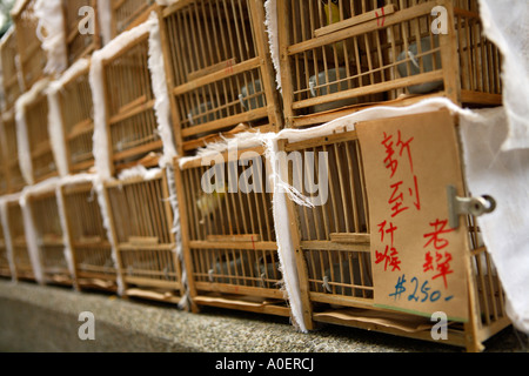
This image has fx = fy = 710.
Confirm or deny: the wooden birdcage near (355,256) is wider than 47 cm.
Nope.
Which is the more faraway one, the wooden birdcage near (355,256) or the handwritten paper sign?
The wooden birdcage.
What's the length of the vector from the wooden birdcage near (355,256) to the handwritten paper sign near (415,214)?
Approx. 15.7 cm.
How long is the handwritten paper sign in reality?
Approx. 18.3 cm.
